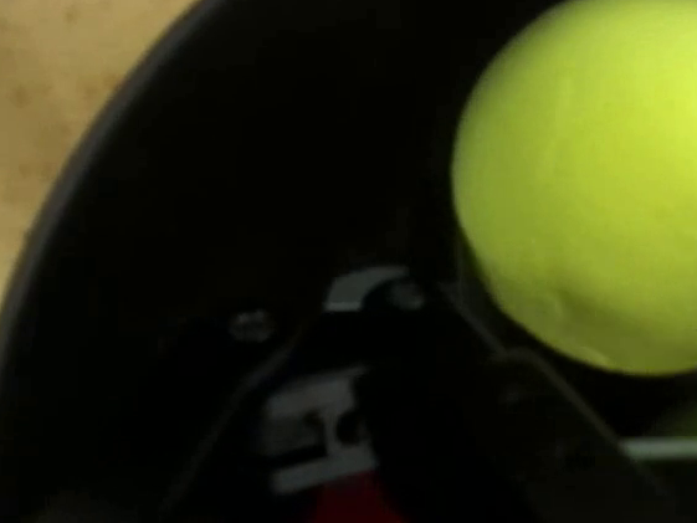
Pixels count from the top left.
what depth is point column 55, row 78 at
16 centimetres

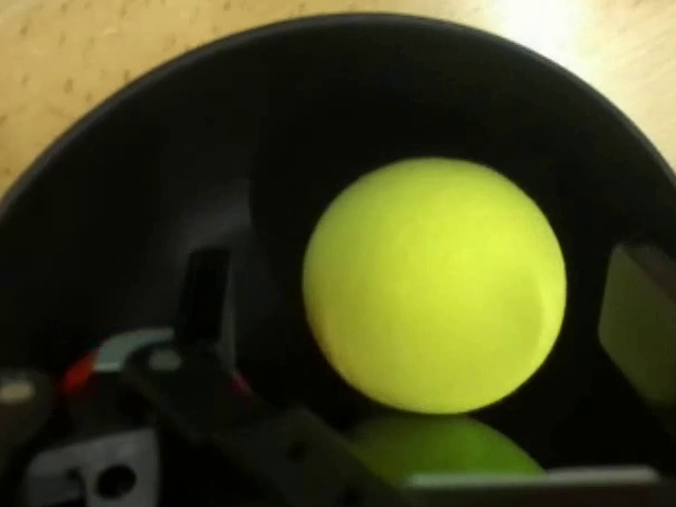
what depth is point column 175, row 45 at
20 centimetres

